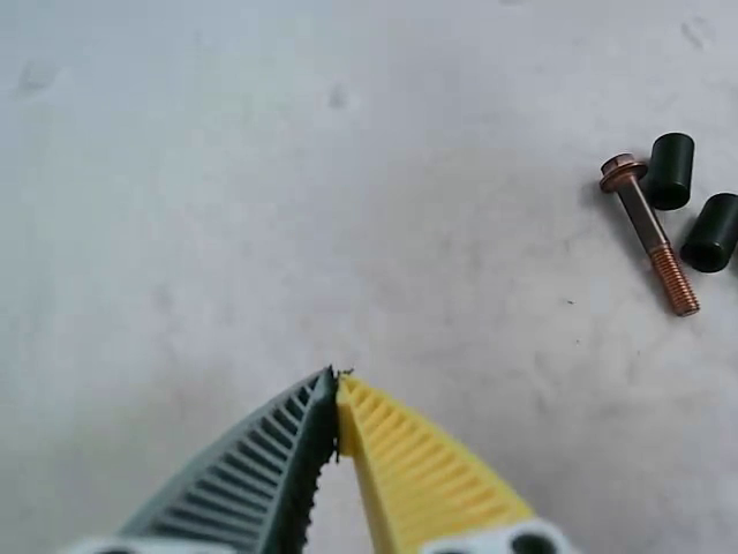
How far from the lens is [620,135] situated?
0.257 metres

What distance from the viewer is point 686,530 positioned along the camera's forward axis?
0.564 feet

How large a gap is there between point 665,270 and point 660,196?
37mm

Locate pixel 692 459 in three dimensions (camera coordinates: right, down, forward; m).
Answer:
(0.113, 0.063, 0.183)

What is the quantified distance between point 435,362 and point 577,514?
0.069m

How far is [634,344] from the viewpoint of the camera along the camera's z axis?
204 mm

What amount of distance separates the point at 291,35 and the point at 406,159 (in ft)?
0.369

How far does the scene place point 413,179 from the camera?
0.244 m

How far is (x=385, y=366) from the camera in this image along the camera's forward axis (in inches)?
7.84

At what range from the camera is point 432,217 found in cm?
23.3

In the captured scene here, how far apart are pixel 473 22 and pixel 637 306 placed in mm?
189

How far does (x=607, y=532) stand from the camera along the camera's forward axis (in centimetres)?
16.9

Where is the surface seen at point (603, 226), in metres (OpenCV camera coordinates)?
(0.103, -0.023, 0.231)

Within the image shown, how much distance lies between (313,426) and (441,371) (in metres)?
0.093

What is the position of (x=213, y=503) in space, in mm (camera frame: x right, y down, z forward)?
(-26, 37, 87)

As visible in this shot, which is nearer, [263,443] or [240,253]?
[263,443]

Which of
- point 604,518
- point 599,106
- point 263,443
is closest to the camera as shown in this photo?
point 263,443

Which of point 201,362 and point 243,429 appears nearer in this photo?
point 243,429

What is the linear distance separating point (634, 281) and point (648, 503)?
0.287 feet

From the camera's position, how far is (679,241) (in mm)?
226

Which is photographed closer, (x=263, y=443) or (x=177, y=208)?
(x=263, y=443)

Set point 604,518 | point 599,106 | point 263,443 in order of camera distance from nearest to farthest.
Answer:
point 263,443, point 604,518, point 599,106

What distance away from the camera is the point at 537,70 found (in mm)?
279
